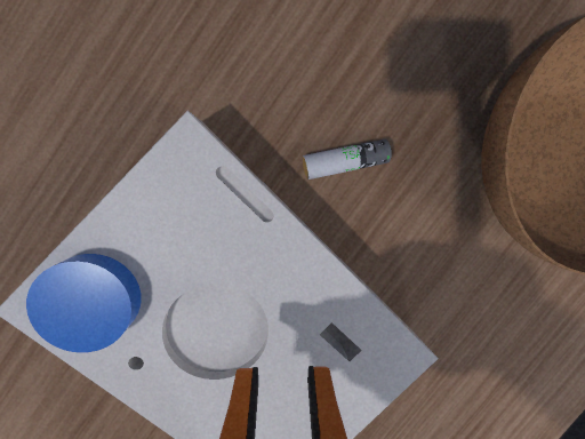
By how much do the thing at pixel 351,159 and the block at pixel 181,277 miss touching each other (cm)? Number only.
2.0

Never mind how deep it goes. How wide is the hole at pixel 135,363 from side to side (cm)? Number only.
0.8

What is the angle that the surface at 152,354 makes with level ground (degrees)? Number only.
0

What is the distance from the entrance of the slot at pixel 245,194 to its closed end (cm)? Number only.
0.4

